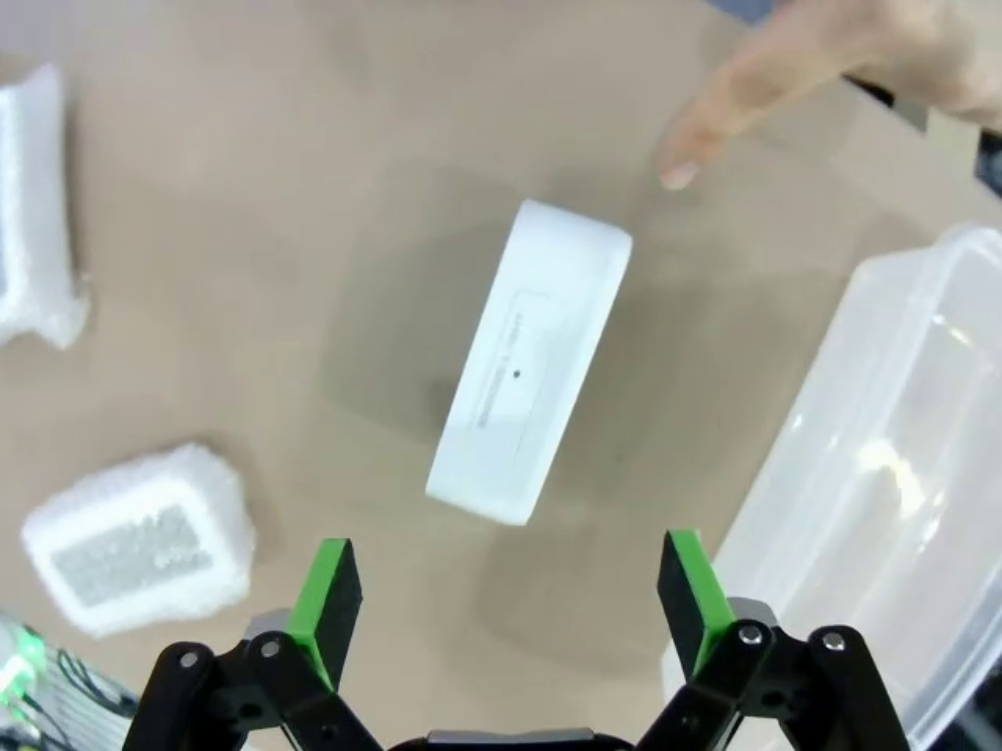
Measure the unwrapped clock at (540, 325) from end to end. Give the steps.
Physical size ≈ 13.1 cm
Edges: (474, 512), (580, 216)
Apparent size = sqrt((580 - 474)^2 + (512 - 216)^2) = 314 px
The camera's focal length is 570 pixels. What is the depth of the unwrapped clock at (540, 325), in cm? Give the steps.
Depth = focal length * physical size / apparent size = 570 * 13.1 / 314 = 23.8 cm
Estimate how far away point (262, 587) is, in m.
0.331
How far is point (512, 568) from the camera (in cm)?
32.5
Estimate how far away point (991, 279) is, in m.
0.202
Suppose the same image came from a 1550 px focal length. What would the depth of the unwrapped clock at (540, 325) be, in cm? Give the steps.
Depth = focal length * physical size / apparent size = 1550 * 13.1 / 314 = 64.7 cm
